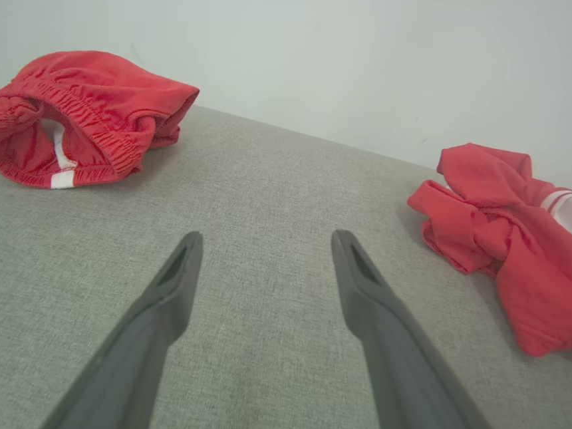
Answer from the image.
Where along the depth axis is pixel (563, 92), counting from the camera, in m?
0.608 m from the camera.
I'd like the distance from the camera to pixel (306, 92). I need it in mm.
Around 638 mm.
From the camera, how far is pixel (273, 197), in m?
Depth: 0.301 m.
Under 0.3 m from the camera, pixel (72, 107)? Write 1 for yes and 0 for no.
1
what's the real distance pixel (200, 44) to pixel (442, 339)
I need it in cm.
About 61.9 cm apart.
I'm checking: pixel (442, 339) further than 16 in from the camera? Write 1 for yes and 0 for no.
0
